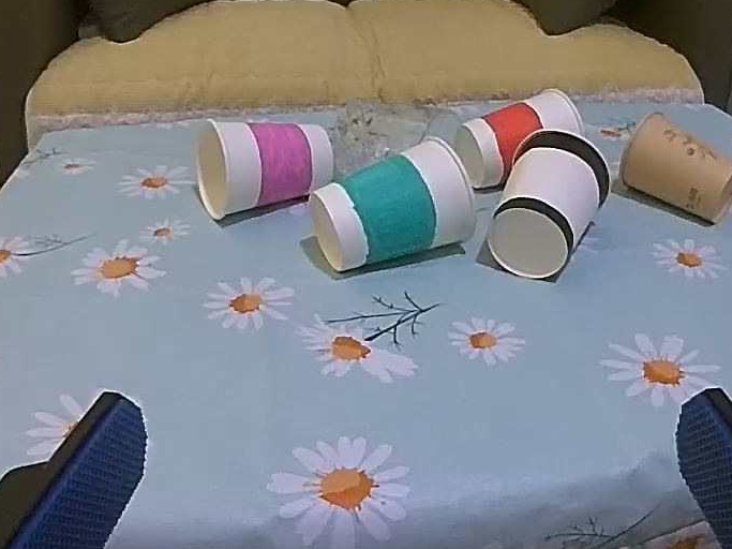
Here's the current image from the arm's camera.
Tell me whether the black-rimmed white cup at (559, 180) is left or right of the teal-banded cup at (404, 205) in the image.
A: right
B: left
A
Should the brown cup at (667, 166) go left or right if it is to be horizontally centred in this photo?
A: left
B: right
A
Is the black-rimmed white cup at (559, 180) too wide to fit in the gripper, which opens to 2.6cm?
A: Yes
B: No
A
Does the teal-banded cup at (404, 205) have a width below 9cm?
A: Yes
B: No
A
